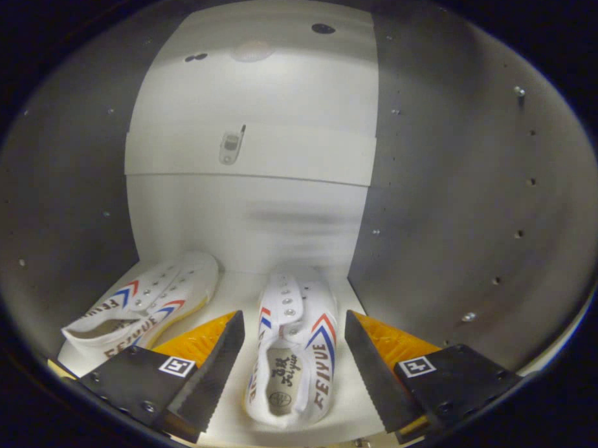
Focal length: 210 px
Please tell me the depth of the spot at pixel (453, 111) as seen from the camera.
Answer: Estimated at 97 millimeters.
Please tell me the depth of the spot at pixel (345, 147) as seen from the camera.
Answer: Estimated at 246 millimeters.
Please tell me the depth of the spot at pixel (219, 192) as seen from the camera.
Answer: Estimated at 255 millimeters.
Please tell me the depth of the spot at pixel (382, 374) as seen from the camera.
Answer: Estimated at 66 millimeters.
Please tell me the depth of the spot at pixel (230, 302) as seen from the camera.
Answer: Estimated at 231 millimeters.
